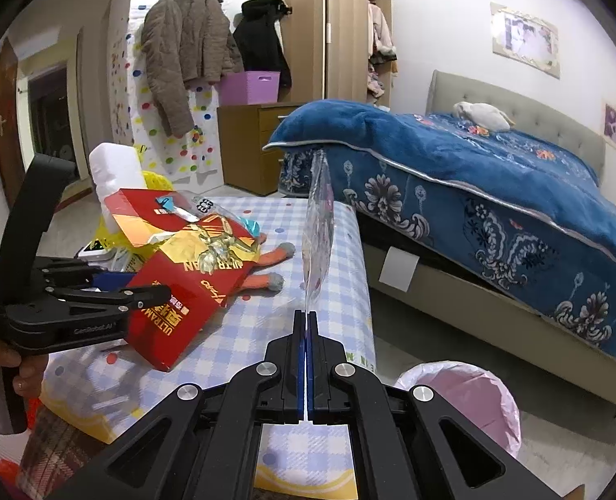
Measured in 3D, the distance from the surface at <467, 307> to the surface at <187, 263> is 61.7 cm.
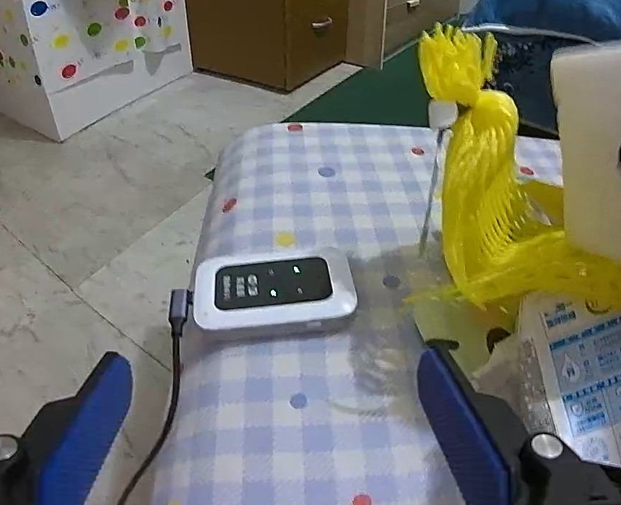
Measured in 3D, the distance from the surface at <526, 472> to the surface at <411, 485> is 14.8 cm.
